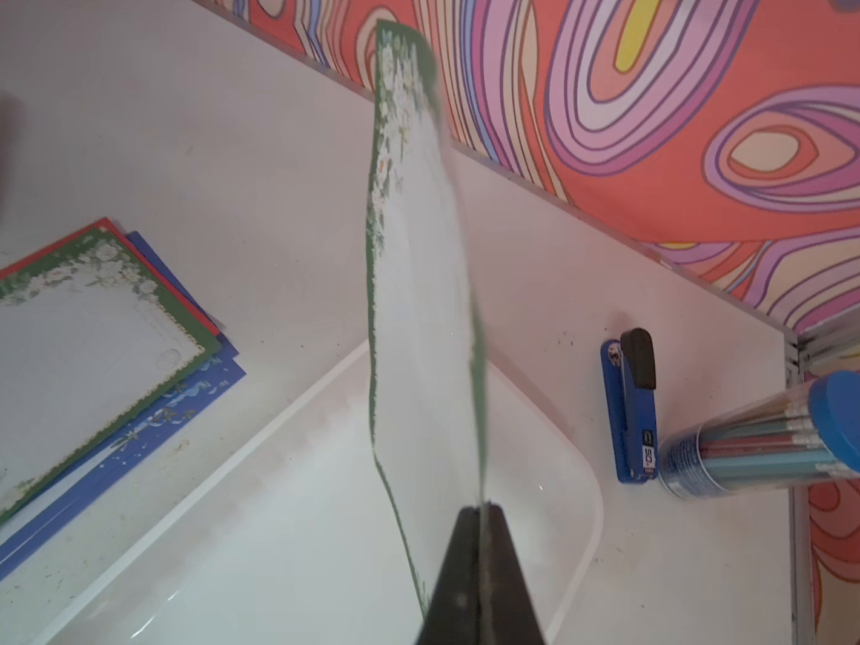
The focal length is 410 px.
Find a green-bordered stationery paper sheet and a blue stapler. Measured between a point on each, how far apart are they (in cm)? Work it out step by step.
Green-bordered stationery paper sheet: pixel (74, 336), depth ≈ 35.8 cm
Blue stapler: pixel (627, 356), depth ≈ 46.4 cm
Difference across the image ≈ 52.4 cm
Depth difference = 46.4 - 35.8 = 10.6 cm
Total distance = √(difference across the image² + depth difference²) = √(52.4² + 10.6²) = 53.5 cm
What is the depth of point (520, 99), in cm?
55.9
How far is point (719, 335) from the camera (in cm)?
58.1
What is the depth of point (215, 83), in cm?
52.8
